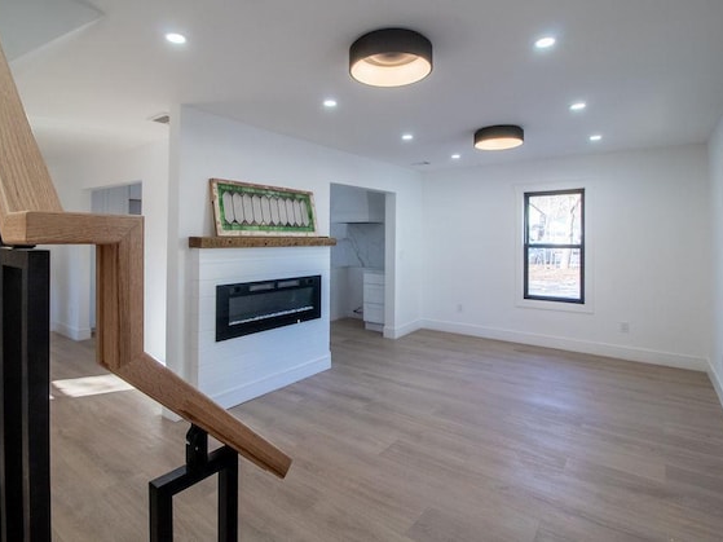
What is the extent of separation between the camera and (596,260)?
17.2 feet

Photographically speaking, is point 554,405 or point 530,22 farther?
point 554,405

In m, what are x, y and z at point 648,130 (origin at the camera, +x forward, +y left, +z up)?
(4.09, -2.83, 1.39)

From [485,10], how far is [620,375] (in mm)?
4079

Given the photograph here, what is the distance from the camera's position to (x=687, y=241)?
470cm

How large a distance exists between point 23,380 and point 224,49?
2420mm

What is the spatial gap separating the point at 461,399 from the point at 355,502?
1776 millimetres

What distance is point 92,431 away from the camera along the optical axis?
10.1 feet

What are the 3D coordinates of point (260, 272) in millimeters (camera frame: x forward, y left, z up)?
(3893, 955, -13)

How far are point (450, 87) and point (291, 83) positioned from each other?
1136 mm

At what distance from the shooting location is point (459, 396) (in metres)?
3.87

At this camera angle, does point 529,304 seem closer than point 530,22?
No

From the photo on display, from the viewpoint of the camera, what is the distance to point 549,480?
8.34 feet

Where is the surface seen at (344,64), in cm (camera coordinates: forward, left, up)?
(260, 11, 131)

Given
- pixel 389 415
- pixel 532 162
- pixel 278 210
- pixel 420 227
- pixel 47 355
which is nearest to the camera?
pixel 47 355

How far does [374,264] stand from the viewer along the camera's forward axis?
24.8 ft

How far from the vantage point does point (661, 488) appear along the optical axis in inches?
97.1

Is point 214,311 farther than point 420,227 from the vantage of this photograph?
No

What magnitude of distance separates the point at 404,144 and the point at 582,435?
3.30m

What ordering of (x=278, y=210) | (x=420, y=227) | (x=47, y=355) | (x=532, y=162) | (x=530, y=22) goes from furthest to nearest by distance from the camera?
(x=420, y=227)
(x=532, y=162)
(x=278, y=210)
(x=530, y=22)
(x=47, y=355)

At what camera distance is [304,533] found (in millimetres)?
2070

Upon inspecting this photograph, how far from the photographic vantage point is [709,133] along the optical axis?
13.8ft

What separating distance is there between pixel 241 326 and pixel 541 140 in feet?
12.1
